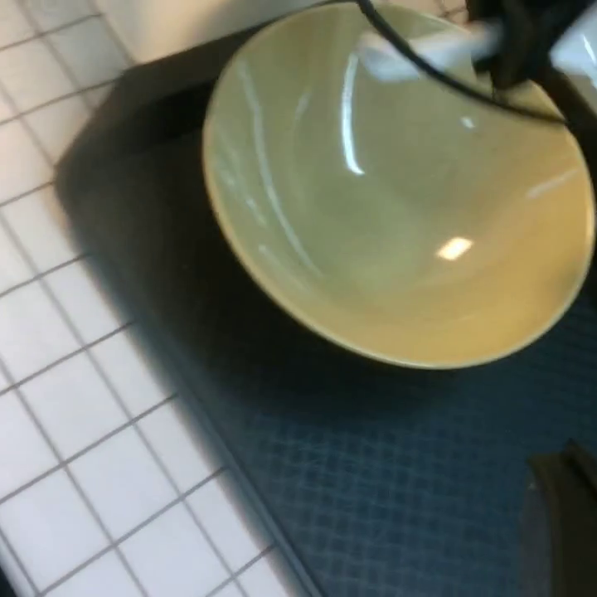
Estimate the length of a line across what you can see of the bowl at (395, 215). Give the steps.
Actual size ≈ 21.1 cm
Opposite edges: (211, 98), (571, 305)
Apparent size = √((571 - 211)² + (305 - 98)²) = 415 px
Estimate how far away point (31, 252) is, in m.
0.408
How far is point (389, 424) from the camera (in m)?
0.426
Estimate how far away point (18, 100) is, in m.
0.437
